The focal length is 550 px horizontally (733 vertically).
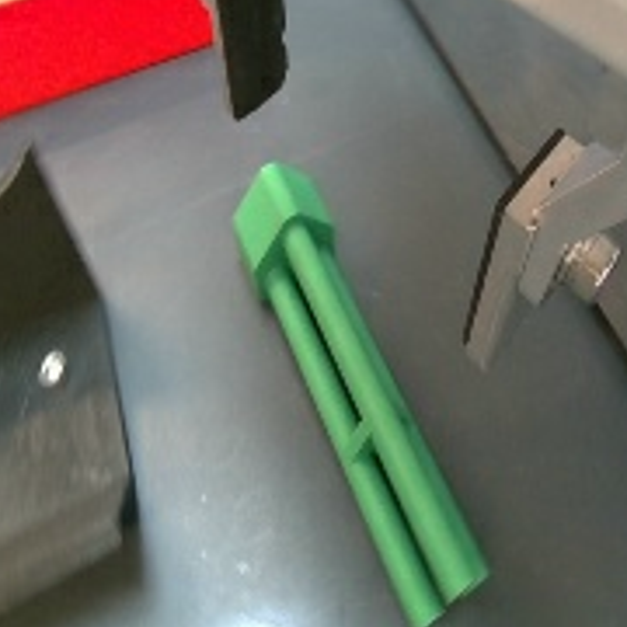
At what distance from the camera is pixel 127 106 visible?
317 millimetres

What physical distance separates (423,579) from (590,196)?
129 mm

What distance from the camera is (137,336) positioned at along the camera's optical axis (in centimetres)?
25.0

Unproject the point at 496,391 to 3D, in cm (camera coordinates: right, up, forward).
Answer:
(7.8, -2.5, 22.9)

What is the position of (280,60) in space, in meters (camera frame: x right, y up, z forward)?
(-0.009, 0.053, 0.150)

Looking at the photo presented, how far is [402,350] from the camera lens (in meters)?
0.240

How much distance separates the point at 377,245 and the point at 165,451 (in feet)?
0.395

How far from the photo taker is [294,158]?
0.292 metres

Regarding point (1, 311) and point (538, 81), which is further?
point (538, 81)

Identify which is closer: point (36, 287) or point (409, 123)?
point (36, 287)

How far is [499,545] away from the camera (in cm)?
20.2

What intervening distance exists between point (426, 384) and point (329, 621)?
0.082 m

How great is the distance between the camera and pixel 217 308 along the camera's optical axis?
0.255m

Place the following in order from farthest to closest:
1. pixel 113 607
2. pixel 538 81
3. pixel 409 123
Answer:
pixel 409 123
pixel 538 81
pixel 113 607

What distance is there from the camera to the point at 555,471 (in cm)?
21.3

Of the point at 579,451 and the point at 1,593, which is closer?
the point at 1,593

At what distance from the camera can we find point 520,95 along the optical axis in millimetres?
271

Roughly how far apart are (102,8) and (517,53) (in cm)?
22.5

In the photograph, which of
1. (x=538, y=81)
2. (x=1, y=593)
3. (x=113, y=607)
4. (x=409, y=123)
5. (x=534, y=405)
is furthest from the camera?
(x=409, y=123)

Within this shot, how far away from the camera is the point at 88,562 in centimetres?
20.9

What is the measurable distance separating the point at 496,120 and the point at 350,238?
9.4cm

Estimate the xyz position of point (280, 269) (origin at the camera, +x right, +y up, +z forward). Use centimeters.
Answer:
(-1.4, 1.4, 23.9)
